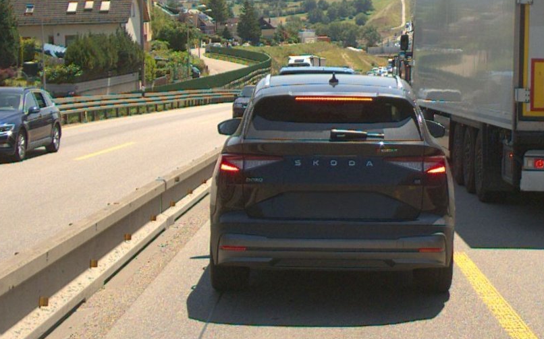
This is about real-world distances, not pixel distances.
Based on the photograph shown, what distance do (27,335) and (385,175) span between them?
245 cm

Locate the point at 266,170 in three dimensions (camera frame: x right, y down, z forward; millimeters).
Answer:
(-35, 4, 7262)

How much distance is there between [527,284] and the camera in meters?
8.53

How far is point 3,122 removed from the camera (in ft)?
75.4

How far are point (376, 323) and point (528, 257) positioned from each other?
3167 mm

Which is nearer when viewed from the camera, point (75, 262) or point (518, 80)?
point (75, 262)

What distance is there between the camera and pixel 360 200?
24.0 ft

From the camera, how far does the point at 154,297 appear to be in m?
8.20

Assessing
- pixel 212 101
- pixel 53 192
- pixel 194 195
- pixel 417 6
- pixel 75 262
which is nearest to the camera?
pixel 75 262

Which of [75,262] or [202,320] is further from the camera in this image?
[75,262]

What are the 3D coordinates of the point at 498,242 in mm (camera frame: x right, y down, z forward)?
(2279, 702, 10917)

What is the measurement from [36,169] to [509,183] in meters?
9.79

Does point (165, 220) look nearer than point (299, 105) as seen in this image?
No

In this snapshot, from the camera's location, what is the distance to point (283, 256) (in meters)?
7.24

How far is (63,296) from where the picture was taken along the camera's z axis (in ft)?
24.8

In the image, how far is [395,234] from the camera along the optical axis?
7.16m

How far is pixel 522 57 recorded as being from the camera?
11.7m

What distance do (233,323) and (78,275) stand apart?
155 cm

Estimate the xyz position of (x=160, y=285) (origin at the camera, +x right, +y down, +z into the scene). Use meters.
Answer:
(-0.85, 0.85, 8.60)

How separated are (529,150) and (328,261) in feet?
17.3

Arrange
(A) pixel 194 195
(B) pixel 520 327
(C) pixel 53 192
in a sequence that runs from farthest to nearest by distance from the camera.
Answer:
(C) pixel 53 192 > (A) pixel 194 195 > (B) pixel 520 327

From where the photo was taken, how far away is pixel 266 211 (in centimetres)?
728

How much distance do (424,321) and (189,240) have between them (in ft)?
13.9
